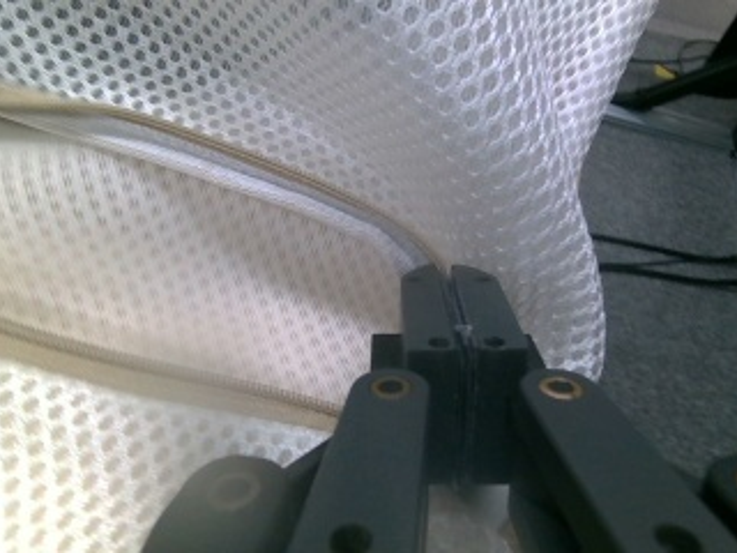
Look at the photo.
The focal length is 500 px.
<question>camera to the surface at [401, 139] distance pls
A: 0.188 meters
B: 0.111 meters</question>
<answer>B</answer>
<question>How far away from the viewer does the surface at [657, 236] sit?
A: 1.025 meters
B: 1.664 meters</question>
<answer>A</answer>
<question>Camera-to-surface at [553, 524] range?
A: 0.042 meters
B: 0.099 meters
C: 0.064 meters
D: 0.152 meters</question>
<answer>C</answer>
<question>Let me know the depth of the surface at [164, 150].
A: 0.249 meters
B: 0.147 meters</question>
<answer>B</answer>
<question>how far is the surface at [401, 139] from the surface at [125, 473] in real life
A: 0.190 meters
B: 0.100 meters</question>
<answer>B</answer>
<question>Which is nearer to us in this shot, the surface at [261, 187] or the surface at [125, 473]?
A: the surface at [261, 187]
B: the surface at [125, 473]</question>
<answer>B</answer>
<question>Say whether the surface at [256, 84] is located less than 0.2 meters from the camera that shot this.
A: No
B: Yes</question>
<answer>B</answer>
